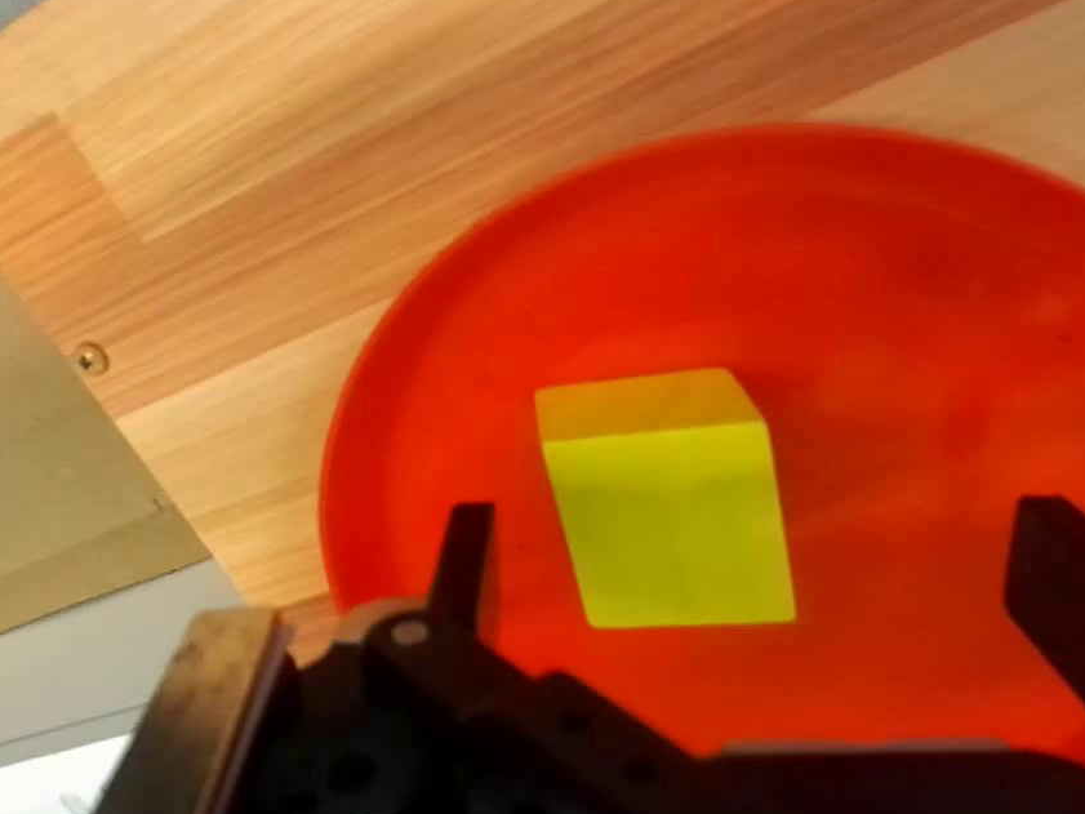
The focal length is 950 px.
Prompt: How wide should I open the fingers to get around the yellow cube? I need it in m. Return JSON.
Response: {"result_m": 0.038}

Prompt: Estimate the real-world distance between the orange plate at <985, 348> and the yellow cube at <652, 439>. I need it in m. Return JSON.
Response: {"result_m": 0.063}

